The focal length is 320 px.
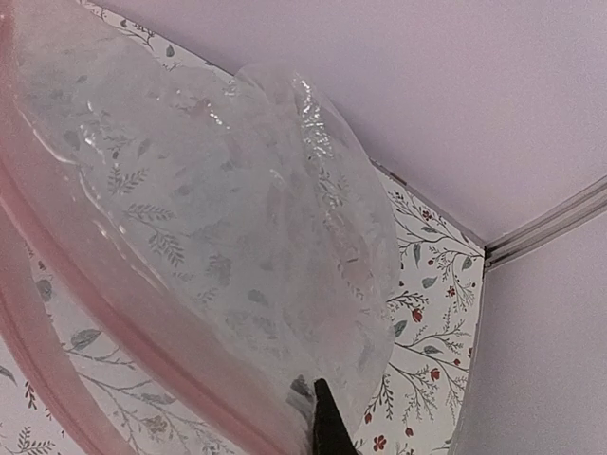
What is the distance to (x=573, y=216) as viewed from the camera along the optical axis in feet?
1.13

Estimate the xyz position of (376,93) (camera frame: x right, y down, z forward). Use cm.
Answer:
(8.8, -16.3, 37.0)

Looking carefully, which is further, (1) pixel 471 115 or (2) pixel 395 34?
(1) pixel 471 115

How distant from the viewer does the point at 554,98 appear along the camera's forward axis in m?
0.27

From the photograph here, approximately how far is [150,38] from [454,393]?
0.62 meters

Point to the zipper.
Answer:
(104, 303)

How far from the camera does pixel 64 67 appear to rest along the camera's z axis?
0.30 meters

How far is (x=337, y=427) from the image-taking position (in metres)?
0.07

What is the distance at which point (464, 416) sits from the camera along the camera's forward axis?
31.6 cm

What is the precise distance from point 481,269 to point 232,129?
0.39 meters

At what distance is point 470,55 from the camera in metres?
0.28

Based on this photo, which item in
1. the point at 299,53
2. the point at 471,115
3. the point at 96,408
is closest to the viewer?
the point at 96,408

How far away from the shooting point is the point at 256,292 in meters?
0.29

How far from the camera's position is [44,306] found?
204 mm

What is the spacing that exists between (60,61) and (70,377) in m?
0.38

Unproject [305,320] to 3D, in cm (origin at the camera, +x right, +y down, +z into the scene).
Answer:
(0.1, 8.9, 29.4)

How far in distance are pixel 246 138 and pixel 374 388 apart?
30.0cm

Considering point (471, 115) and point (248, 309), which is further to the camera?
point (471, 115)
